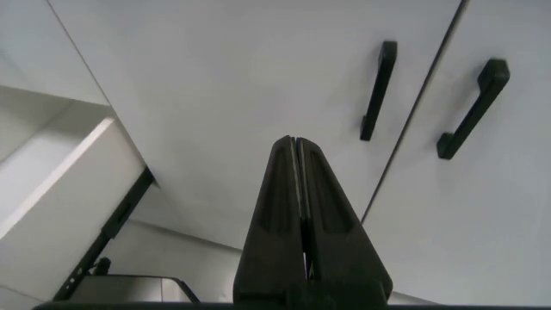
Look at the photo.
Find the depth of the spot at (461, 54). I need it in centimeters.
23.9 cm.
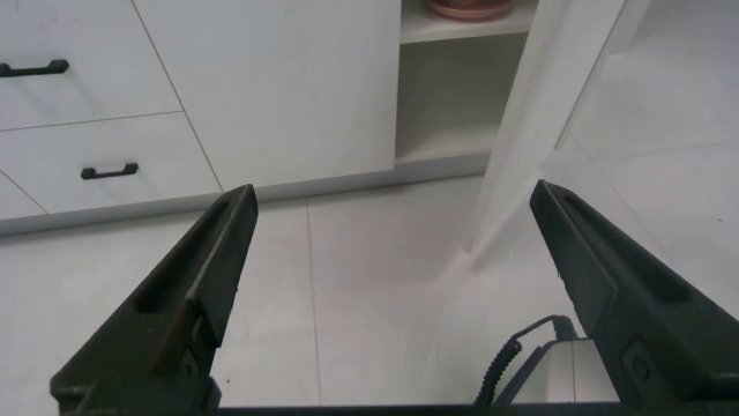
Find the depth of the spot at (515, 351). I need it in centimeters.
67.1 cm.
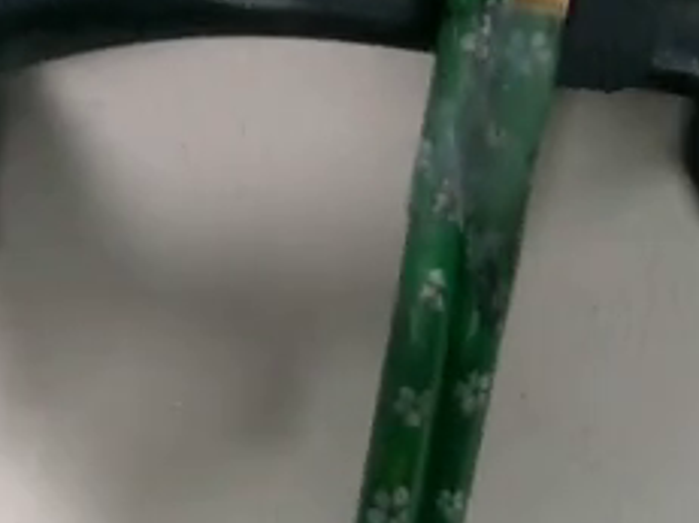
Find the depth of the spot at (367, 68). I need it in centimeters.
14.7 cm.
